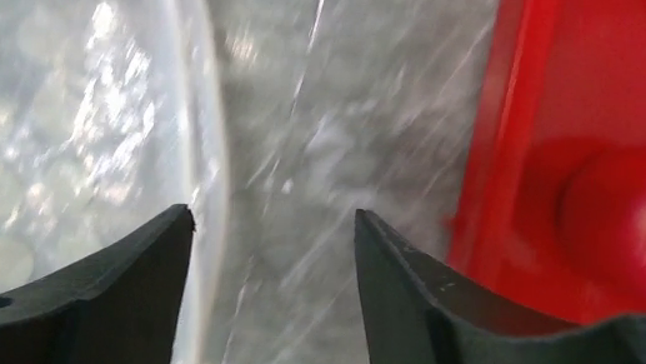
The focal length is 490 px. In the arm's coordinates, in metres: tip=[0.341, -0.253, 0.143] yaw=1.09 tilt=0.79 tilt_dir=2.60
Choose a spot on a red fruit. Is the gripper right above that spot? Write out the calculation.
Red fruit: at (625, 225)
Going straight down, the gripper lands at: (269, 170)
Error right in the image ≈ 0.159 m
Error up in the image ≈ -0.015 m
Image right, in the arm's axes = (cos(yaw), sin(yaw)) = (cos(1.09), sin(1.09)) = (0.462, 0.887)
Image up, in the arm's axes = (-sin(yaw), cos(yaw)) = (-0.887, 0.462)
Move = error right * image right + error up * image up = 0.159 * (0.462, 0.887) + (-0.015) * (-0.887, 0.462) = (0.087, 0.134) m
Goal = tip + move = (0.341, -0.253) + (0.087, 0.134) = (0.428, -0.119) m
Length of the move = sqrt(0.087^2 + 0.134^2) = 0.160 m
Lined up (within 0.02 m)? 0.160 >= 0.02, so no
